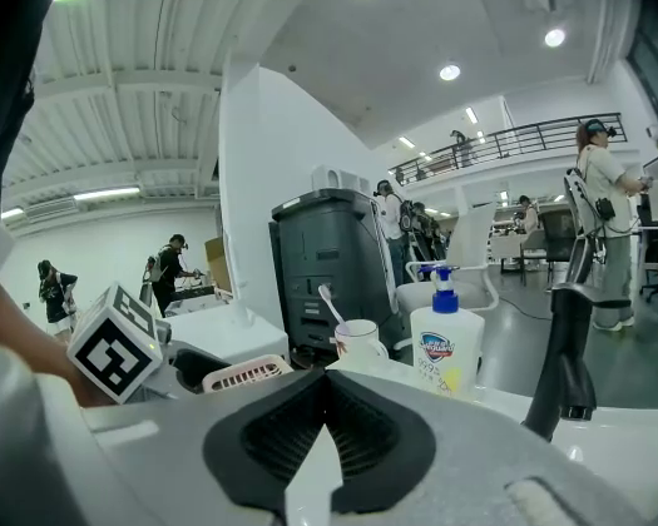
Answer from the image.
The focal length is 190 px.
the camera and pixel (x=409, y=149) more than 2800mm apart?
yes

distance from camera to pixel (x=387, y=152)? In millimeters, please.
That's 5907mm.

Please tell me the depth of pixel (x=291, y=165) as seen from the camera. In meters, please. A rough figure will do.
I'd say 2.21m.

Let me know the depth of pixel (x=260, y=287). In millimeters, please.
I'd say 1068mm.

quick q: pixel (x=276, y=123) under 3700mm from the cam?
yes

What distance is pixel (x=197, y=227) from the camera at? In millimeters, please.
That's 3768mm.

